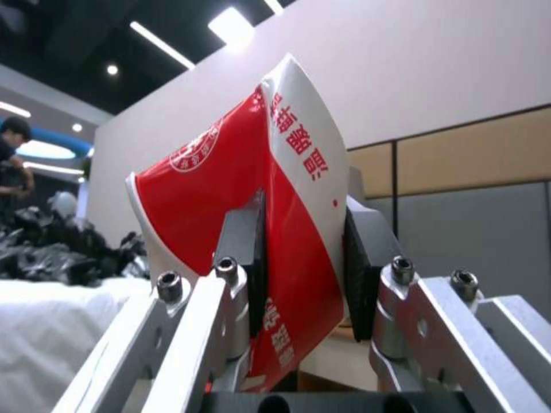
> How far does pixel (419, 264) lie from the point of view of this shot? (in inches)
approximately 50.7 in
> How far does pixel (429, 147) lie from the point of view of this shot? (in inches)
approximately 51.1 in
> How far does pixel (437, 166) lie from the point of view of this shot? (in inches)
approximately 50.0 in
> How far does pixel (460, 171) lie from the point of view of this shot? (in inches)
approximately 47.6 in
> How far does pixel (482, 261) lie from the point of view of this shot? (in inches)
approximately 44.6 in
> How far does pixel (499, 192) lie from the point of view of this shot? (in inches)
approximately 43.8 in
